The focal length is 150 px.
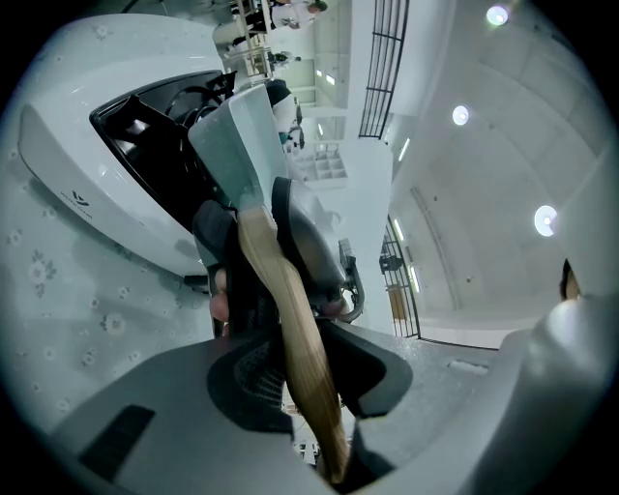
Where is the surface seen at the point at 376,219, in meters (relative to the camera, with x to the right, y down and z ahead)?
(1.272, -0.536, 2.517)

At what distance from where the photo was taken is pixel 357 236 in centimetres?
248.9

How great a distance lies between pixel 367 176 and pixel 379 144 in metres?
1.163

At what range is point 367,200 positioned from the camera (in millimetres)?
2589

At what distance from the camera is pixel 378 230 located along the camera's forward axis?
248.5 cm

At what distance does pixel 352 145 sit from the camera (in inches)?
114.02

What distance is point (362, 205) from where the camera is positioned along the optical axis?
2577mm

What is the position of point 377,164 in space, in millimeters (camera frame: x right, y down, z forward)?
(1519, -1824, 2738)

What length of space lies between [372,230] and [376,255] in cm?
45.5

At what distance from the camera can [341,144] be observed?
9.568 feet

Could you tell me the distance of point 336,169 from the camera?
275.2 centimetres

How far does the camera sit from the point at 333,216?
2576 millimetres

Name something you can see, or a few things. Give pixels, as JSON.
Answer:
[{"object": "pan", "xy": [247, 136]}]

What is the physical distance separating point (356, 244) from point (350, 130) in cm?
277.8
